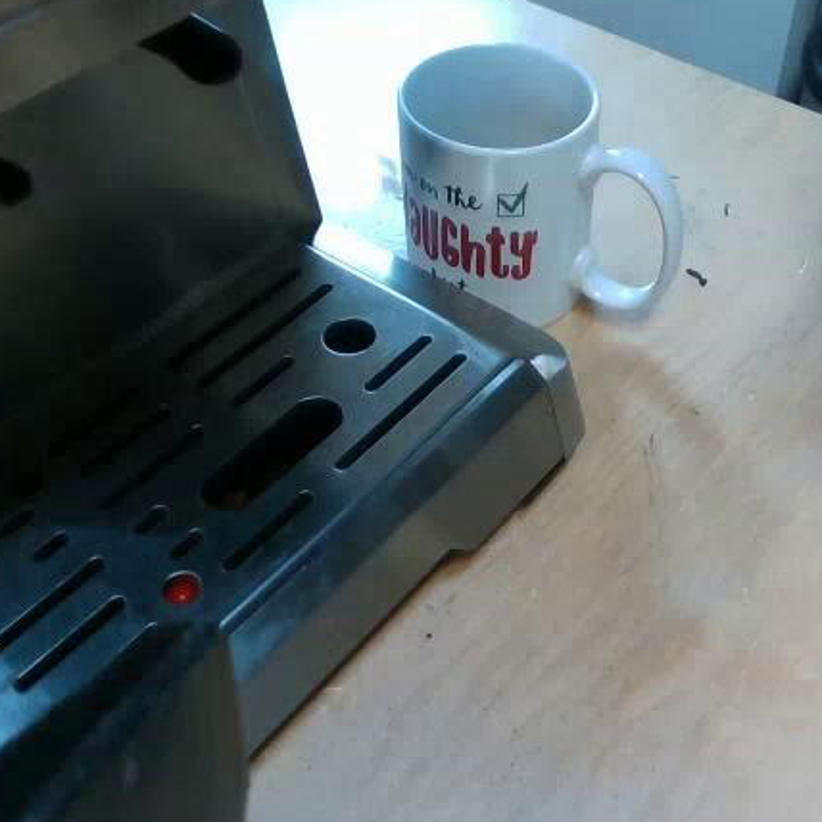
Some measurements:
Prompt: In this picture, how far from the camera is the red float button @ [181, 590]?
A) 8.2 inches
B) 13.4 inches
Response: B

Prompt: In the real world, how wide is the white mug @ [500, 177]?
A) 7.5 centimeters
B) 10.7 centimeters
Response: B

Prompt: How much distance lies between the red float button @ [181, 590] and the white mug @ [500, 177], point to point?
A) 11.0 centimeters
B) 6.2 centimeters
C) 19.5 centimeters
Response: C

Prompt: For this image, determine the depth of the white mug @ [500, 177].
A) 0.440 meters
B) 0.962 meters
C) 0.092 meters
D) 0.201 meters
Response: A

